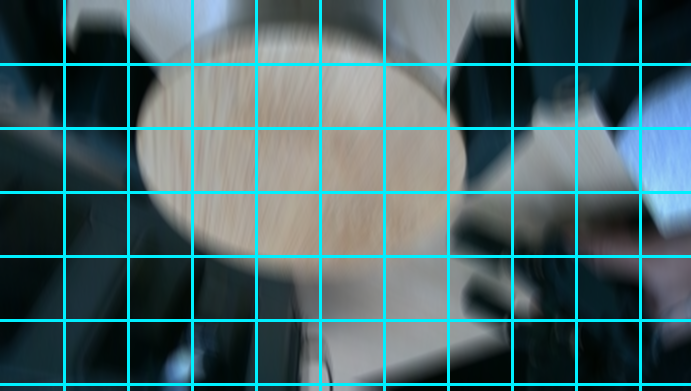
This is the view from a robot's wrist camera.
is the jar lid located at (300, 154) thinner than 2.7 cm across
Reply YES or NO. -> NO
